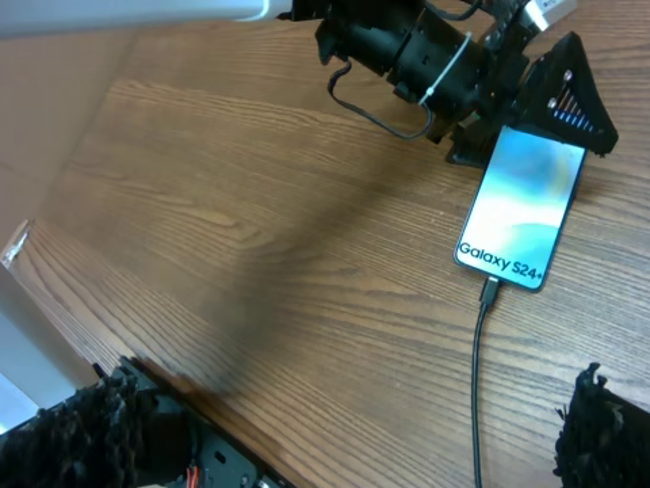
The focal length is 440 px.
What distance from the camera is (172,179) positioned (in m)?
0.64

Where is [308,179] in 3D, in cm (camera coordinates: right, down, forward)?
(-1.8, -7.5, 51.3)

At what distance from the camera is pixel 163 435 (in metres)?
0.41

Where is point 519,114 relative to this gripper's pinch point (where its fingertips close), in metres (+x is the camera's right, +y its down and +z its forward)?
(0.112, -0.114, 0.165)

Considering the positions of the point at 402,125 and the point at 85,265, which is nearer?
the point at 402,125

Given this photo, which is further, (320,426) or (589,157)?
(320,426)

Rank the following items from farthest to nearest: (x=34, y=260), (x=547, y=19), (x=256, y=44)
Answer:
(x=34, y=260) > (x=256, y=44) > (x=547, y=19)

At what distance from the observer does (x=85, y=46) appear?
0.79 metres

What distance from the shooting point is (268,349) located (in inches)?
18.30

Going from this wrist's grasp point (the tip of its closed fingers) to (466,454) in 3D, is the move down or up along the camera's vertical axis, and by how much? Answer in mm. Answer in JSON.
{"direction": "down", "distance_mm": 131}

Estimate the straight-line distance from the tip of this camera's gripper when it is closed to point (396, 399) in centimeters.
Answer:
30.7

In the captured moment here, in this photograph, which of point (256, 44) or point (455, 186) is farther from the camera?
point (256, 44)

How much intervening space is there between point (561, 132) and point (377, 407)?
26.7 cm

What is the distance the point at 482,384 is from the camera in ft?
1.14

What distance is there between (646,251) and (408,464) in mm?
253

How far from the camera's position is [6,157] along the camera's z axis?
2.463 ft

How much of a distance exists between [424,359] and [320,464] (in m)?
0.13

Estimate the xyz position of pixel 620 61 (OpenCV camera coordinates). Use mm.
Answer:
(265, -163, 371)

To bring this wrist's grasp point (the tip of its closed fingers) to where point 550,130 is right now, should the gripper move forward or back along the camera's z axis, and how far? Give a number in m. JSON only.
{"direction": "forward", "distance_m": 0.174}

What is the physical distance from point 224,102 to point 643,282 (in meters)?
0.56

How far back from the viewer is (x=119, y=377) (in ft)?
1.75

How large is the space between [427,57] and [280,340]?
30.4cm

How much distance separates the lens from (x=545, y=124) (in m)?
0.27

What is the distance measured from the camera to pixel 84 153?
79.8cm

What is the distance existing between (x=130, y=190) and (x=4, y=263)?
0.30 meters

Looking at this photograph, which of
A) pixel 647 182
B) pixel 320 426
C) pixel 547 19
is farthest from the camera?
pixel 320 426

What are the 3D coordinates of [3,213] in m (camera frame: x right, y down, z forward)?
(-0.536, -0.051, 0.769)
